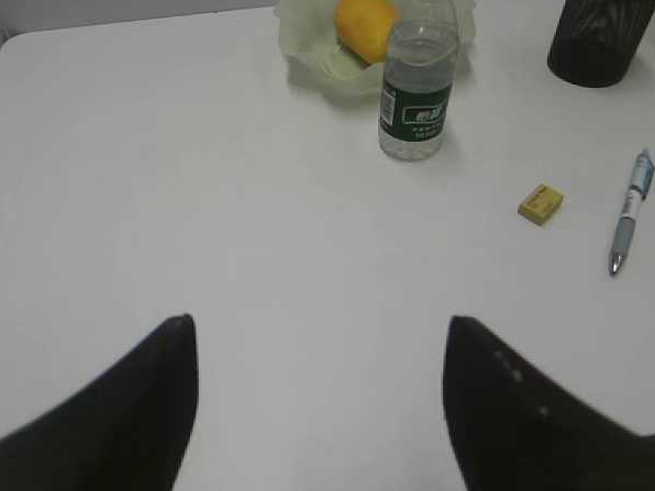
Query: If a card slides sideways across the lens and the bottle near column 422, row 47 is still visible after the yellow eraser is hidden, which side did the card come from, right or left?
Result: right
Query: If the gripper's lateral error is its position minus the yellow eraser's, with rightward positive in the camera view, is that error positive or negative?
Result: negative
